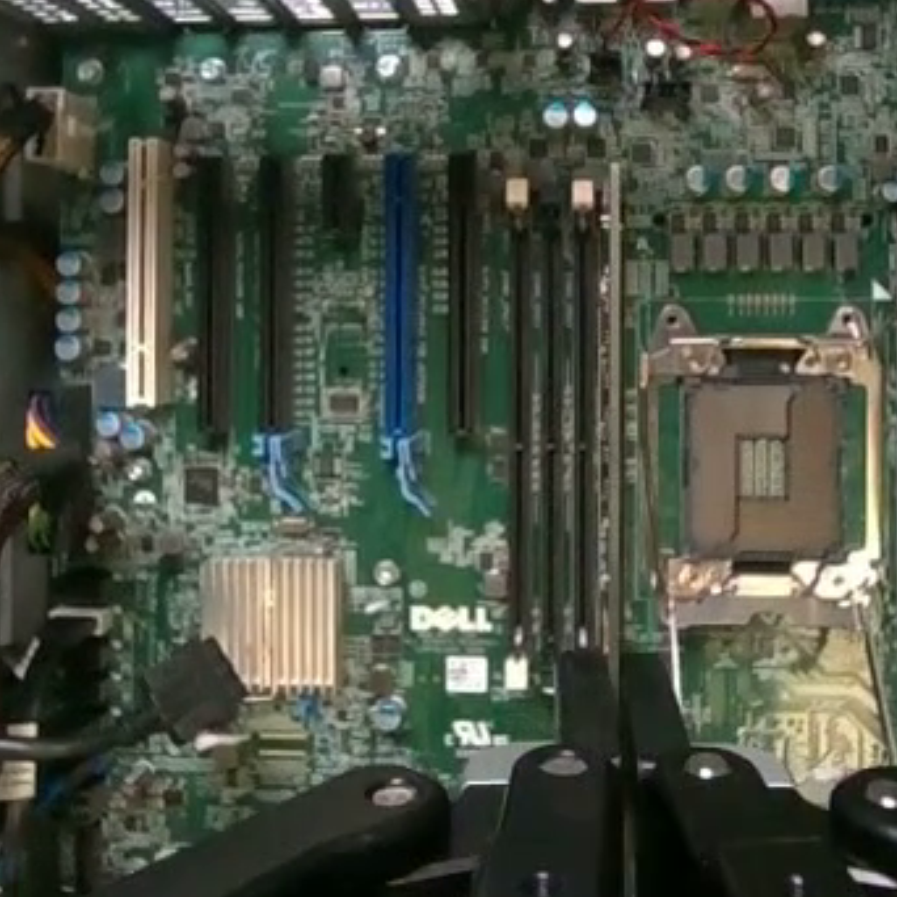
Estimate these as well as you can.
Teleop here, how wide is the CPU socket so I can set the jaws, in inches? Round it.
3 in.
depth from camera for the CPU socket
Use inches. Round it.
13 in.
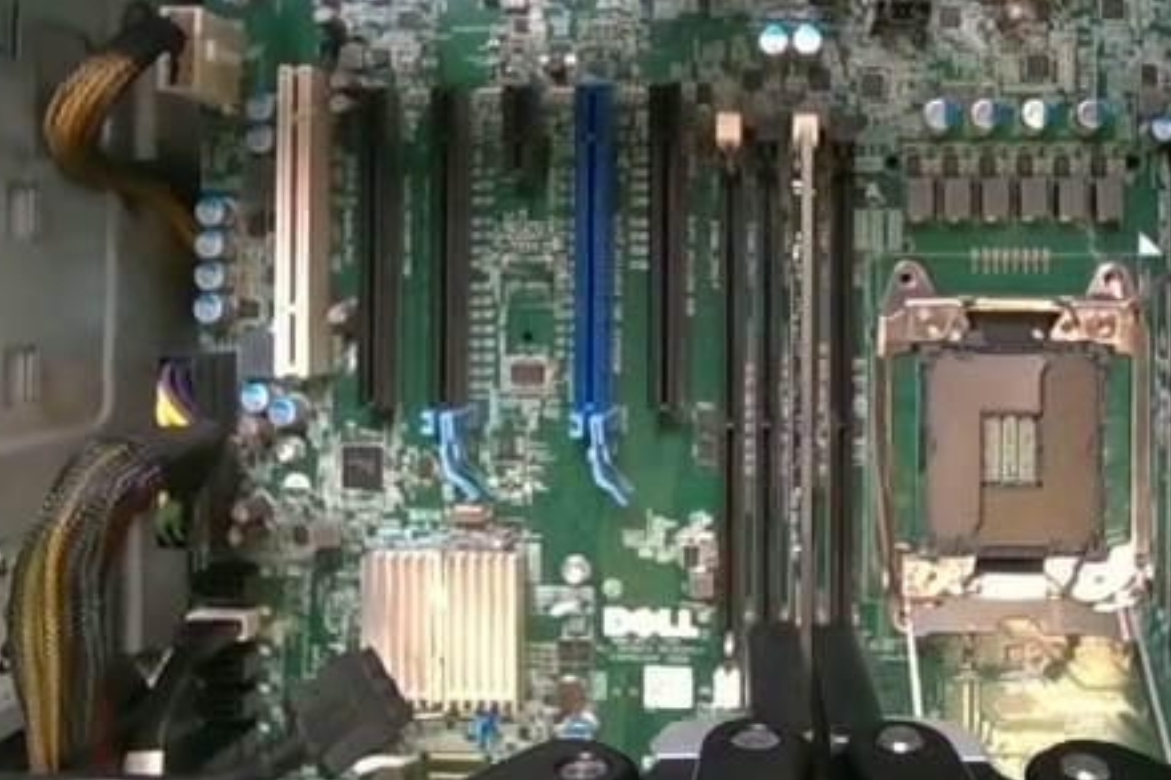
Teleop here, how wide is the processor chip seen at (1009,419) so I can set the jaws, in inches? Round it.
2 in.
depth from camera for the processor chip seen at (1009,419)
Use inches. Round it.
11 in.
